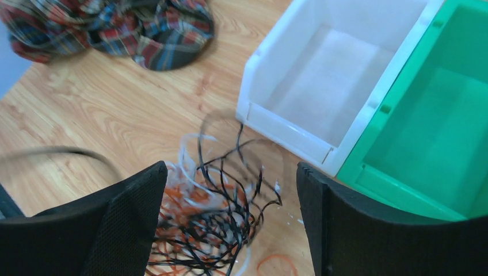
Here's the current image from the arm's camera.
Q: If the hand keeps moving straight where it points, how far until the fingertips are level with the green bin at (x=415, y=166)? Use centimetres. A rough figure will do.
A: around 5cm
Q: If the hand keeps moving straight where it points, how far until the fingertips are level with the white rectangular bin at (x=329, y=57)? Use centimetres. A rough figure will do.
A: around 19cm
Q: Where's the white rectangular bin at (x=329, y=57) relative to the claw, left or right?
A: right
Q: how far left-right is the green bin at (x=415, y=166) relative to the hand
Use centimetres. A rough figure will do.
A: right: 18cm
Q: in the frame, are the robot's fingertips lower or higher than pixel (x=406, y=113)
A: lower
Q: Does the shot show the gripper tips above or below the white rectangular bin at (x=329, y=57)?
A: below
